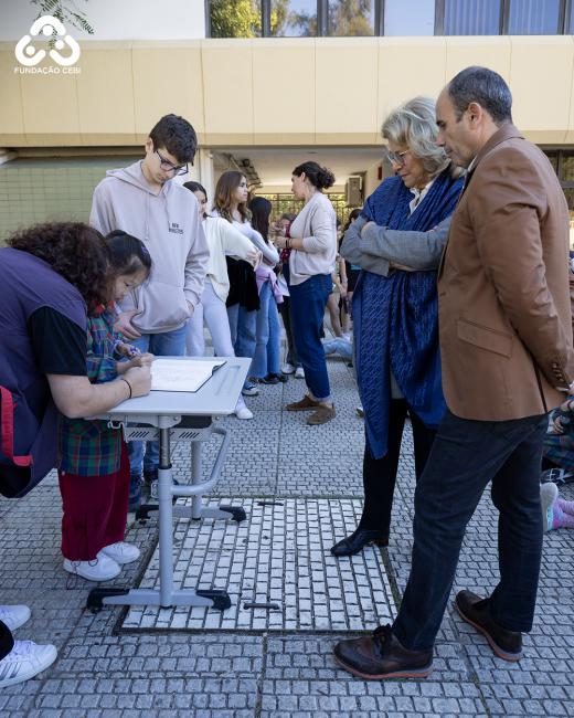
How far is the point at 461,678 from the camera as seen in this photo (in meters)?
2.11

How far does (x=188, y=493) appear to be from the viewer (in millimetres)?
2463

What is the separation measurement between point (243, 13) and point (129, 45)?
5.93ft

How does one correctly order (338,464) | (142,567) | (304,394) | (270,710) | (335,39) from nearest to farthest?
(270,710)
(142,567)
(338,464)
(304,394)
(335,39)

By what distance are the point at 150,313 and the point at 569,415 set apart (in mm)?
2497

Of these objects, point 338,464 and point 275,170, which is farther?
point 275,170

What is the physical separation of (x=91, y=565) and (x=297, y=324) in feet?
8.66

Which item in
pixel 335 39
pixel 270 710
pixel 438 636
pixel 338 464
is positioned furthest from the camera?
pixel 335 39

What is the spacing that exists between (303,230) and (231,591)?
3065 mm

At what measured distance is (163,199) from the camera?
10.4ft

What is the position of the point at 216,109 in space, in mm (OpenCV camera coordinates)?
(-1043, -3704, 8852)

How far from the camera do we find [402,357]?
249 cm

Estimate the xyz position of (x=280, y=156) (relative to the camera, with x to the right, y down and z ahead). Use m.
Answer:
(-0.11, -3.63, 10.65)

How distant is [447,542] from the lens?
195 cm

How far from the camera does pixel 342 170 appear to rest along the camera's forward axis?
501 inches

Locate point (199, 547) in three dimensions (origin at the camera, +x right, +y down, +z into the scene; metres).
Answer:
(-0.44, 0.94, 2.96)

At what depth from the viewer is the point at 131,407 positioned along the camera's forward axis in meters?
2.12

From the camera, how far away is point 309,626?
237 cm

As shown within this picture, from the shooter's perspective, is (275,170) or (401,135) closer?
(401,135)

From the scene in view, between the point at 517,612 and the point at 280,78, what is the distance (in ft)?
27.4

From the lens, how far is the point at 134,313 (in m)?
3.09

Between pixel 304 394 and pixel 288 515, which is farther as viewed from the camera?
pixel 304 394

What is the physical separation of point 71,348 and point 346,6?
9.07 metres
